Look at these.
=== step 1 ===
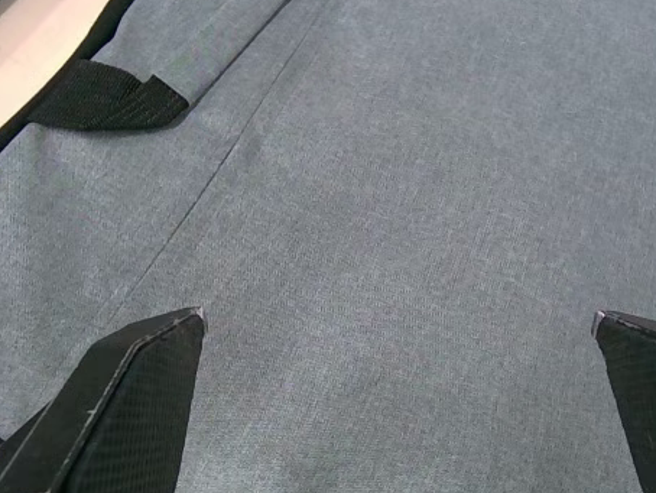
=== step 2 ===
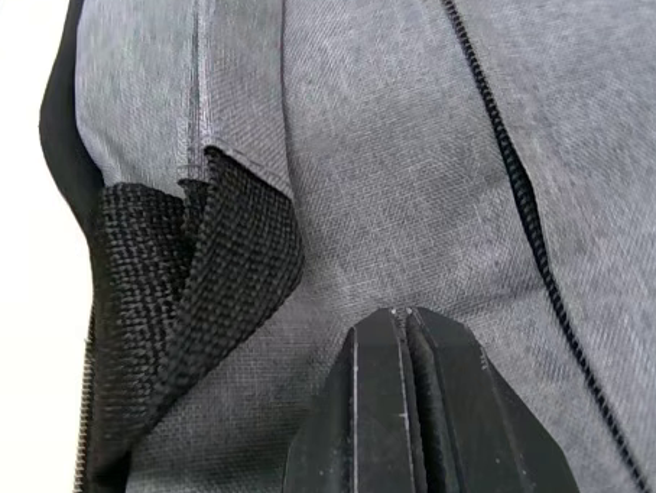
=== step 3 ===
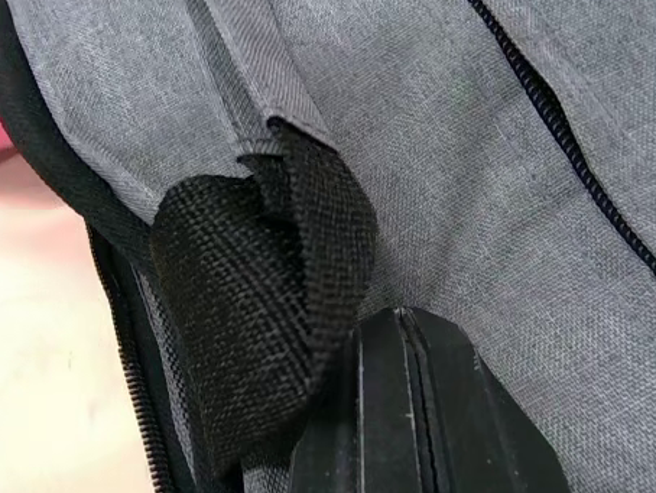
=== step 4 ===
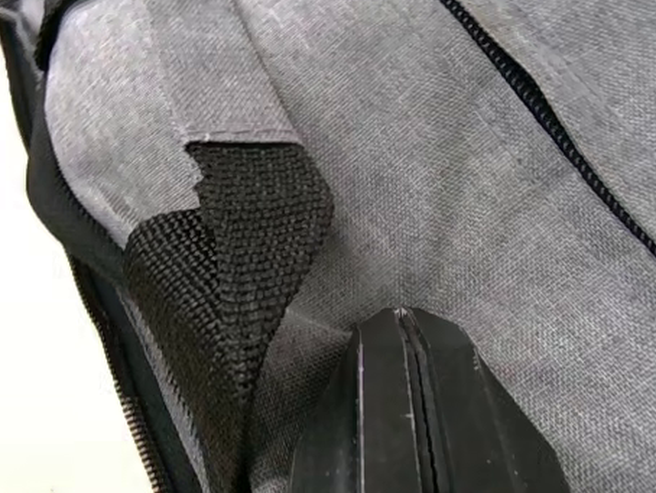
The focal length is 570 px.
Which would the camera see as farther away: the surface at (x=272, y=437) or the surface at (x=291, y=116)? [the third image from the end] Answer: surface at (x=291, y=116)
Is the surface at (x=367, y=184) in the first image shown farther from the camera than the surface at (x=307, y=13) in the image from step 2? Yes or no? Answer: yes
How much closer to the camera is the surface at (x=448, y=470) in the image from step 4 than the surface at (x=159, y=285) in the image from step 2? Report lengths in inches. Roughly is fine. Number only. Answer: 1
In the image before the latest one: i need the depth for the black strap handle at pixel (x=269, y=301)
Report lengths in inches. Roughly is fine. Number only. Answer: 3
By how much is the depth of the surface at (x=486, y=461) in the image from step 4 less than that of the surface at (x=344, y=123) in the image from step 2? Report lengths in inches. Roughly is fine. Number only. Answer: 2
